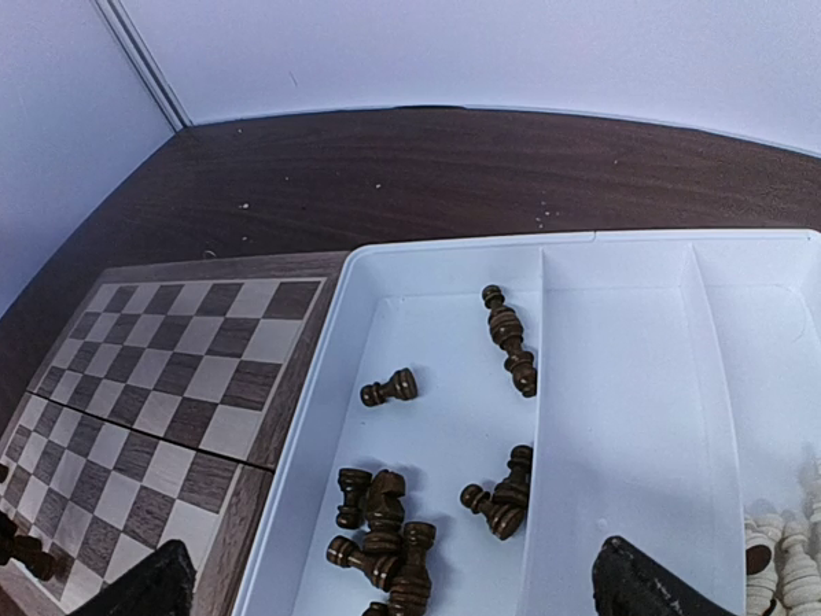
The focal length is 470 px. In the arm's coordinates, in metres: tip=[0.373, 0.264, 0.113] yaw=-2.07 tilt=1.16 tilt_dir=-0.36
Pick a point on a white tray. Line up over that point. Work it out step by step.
White tray: at (673, 339)
Spot straight below the gripper: (470, 613)
Gap right in the image ≈ 0.118 m
Gap up in the image ≈ 0.108 m
Image right, in the arm's axes = (cos(yaw), sin(yaw)) = (cos(-2.07), sin(-2.07)) = (-0.479, -0.878)
Image up, in the arm's axes = (-sin(yaw), cos(yaw)) = (0.878, -0.479)
Move = gap right * image right + gap up * image up = 0.118 * (-0.479, -0.878) + 0.108 * (0.878, -0.479) = (0.038, -0.155) m
New position = tip + move = (0.373, 0.264) + (0.038, -0.155) = (0.411, 0.109) m
Distance to move = sqrt(0.038^2 + (-0.155)^2) = 0.160 m
Lined up before moving (within 0.02 m)? 0.160 >= 0.02, so no
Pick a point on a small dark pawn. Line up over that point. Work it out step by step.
Small dark pawn: at (401, 387)
Spot straight below the gripper: (470, 613)
Gap right in the image ≈ -0.021 m
Gap up in the image ≈ 0.107 m
Image right, in the arm's axes = (cos(yaw), sin(yaw)) = (cos(-2.07), sin(-2.07)) = (-0.479, -0.878)
Image up, in the arm's axes = (-sin(yaw), cos(yaw)) = (0.878, -0.479)
Move = gap right * image right + gap up * image up = -0.021 * (-0.479, -0.878) + 0.107 * (0.878, -0.479) = (0.104, -0.033) m
New position = tip + move = (0.373, 0.264) + (0.104, -0.033) = (0.477, 0.231) m
Distance to move = sqrt(0.104^2 + (-0.033)^2) = 0.109 m
Lined up before moving (within 0.02 m)? 0.109 >= 0.02, so no
